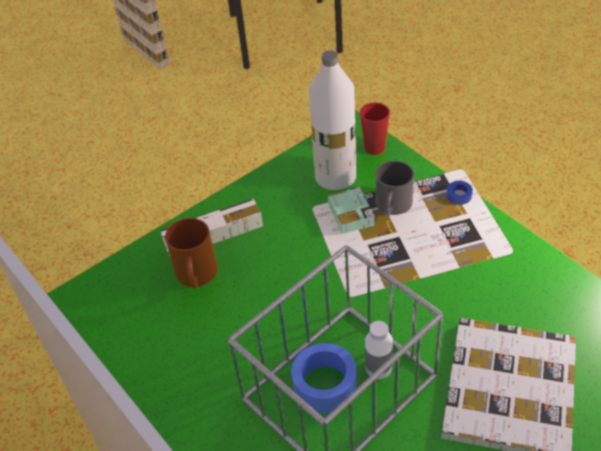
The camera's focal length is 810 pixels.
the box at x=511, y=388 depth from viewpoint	4 ft.
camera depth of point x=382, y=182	5 ft.
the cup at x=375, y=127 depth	6 ft.
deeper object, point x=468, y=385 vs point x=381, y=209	Point x=381, y=209.
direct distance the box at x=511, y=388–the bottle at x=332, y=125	2 ft.
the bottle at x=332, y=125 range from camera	5 ft.
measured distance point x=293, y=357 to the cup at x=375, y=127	2 ft.
